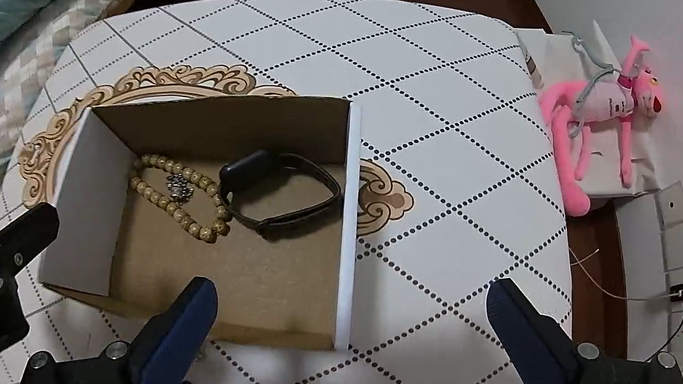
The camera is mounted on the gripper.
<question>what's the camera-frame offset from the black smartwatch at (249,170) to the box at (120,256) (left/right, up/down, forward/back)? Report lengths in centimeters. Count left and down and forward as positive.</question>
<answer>[+10.7, +6.0, +0.1]</answer>
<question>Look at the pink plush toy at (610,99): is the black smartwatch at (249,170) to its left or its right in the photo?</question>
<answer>left</answer>
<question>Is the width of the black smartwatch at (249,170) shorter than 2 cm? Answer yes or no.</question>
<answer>no</answer>
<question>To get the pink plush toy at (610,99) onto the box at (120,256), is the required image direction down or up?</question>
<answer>down</answer>
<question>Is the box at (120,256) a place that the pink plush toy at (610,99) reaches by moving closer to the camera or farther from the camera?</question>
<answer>closer</answer>
